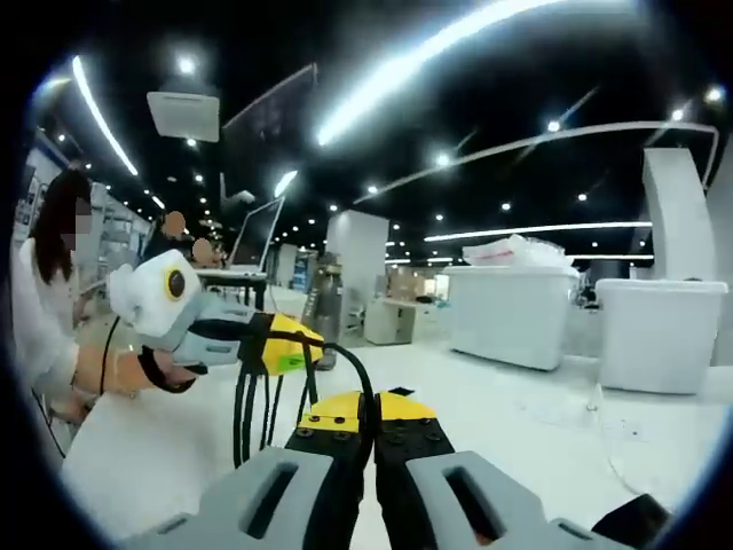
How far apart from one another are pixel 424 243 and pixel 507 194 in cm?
232.4

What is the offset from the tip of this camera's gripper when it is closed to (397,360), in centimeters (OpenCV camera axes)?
(4.4, 16.7, 48.5)

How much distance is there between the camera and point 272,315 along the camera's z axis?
20.3cm

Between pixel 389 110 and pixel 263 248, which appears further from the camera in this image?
pixel 389 110

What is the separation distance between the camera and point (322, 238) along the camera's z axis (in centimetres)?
561.1

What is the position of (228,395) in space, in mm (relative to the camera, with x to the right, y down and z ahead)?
(-218, 176, 275)

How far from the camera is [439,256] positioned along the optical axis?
5.44m

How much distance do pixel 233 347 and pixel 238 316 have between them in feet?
0.12

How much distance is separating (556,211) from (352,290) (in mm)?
4445

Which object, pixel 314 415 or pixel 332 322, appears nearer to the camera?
pixel 314 415

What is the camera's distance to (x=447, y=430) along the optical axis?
10.58 inches

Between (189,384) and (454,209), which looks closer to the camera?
(189,384)

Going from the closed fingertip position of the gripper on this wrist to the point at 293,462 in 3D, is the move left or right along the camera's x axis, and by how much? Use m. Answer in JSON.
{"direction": "left", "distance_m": 0.034}

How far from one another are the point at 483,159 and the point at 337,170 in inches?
97.50

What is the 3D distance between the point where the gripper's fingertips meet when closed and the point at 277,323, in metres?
0.12

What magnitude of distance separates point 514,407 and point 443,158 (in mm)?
3402

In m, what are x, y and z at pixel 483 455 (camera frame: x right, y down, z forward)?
(0.123, 0.206, 0.202)

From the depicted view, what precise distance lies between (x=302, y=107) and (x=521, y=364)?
99.3 cm

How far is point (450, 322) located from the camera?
768 millimetres

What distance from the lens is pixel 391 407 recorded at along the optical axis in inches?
3.58

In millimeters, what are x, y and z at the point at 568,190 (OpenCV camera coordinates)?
(3195, -1427, 2918)

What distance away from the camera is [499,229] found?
4.77 meters

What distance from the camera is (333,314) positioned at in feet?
1.59

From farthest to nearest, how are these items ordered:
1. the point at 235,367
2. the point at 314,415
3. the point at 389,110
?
1. the point at 389,110
2. the point at 235,367
3. the point at 314,415

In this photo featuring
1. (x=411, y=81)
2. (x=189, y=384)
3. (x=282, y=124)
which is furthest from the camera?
(x=411, y=81)

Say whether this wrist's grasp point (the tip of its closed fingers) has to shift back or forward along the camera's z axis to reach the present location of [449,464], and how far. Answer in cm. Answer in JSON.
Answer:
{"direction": "back", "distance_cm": 7.9}

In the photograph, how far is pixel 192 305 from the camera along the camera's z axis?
17.3 cm
